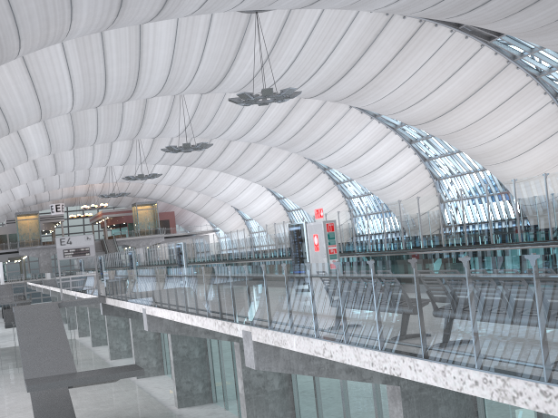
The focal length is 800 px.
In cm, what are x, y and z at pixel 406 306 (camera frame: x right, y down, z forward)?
(137, 105, 871)

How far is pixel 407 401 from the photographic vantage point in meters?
14.9

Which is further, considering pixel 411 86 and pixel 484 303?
pixel 411 86

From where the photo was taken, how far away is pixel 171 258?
158 ft

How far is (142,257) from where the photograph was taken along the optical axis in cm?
5679

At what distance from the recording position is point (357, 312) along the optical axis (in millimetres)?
9865

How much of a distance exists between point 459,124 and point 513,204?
1598 inches

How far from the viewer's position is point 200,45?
46.2 m

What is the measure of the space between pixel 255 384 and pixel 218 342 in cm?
818

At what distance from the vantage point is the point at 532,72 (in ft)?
170

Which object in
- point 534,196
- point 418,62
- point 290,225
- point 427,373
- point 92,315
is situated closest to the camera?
point 427,373

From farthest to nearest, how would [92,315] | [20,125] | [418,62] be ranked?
[92,315], [418,62], [20,125]

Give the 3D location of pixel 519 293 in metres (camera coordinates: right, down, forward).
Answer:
(2.02, 0.71, 6.90)

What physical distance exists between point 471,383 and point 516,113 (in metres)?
49.6

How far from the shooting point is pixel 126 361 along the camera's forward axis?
50866 mm

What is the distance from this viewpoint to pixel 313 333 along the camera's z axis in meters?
11.3

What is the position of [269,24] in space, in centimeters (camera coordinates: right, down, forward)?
(-55, -1043, 4621)

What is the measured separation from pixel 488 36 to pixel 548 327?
151 ft

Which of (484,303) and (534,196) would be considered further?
(534,196)

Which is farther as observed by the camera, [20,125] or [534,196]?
[20,125]

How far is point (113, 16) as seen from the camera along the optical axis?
31.7m

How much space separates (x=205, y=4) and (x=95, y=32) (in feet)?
15.6

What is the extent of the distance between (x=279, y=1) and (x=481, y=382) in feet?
99.2
